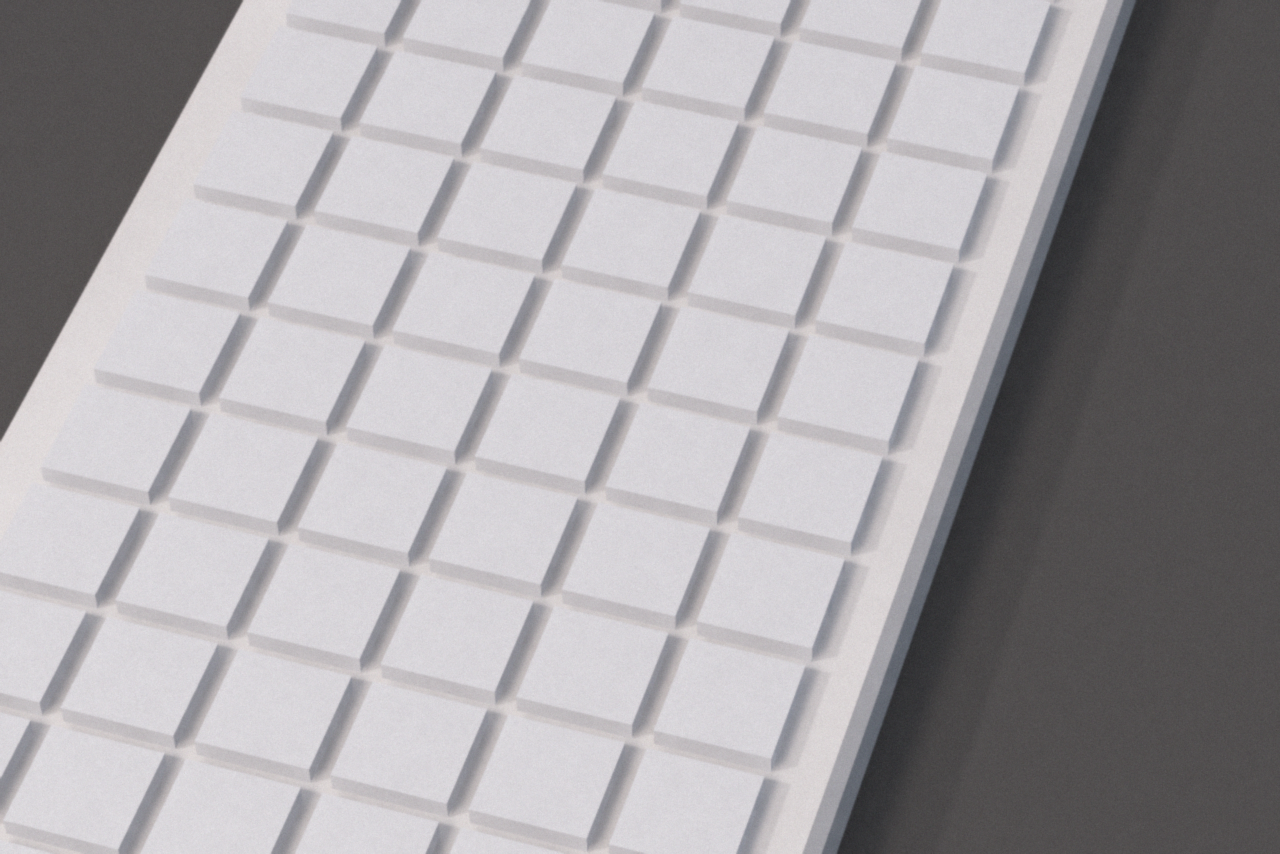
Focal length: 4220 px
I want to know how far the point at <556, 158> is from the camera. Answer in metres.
0.622 metres.
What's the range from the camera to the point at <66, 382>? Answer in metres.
0.599 metres.
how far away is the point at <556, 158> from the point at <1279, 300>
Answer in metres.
0.109 metres.
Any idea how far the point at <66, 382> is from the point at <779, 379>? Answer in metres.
0.101 metres.
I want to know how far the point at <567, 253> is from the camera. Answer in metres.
0.609 metres.
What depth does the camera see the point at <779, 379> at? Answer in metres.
0.596 metres.
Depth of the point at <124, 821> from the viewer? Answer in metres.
0.544 metres.
